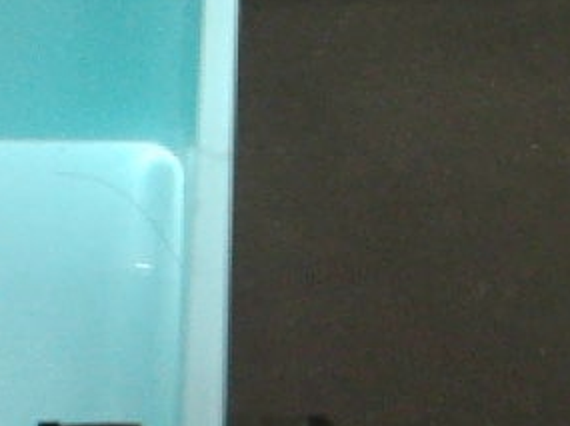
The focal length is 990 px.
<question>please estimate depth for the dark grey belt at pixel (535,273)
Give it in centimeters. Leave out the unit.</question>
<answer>62.6</answer>
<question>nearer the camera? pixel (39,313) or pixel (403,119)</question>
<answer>pixel (39,313)</answer>
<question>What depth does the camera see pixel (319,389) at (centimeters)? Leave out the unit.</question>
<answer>56.8</answer>
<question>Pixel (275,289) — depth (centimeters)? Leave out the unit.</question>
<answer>61.6</answer>
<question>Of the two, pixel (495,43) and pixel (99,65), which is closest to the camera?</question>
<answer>pixel (99,65)</answer>
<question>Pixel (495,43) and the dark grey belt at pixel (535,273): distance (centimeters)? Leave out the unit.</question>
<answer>21.9</answer>
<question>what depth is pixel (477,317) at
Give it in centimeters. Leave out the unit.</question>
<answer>60.4</answer>
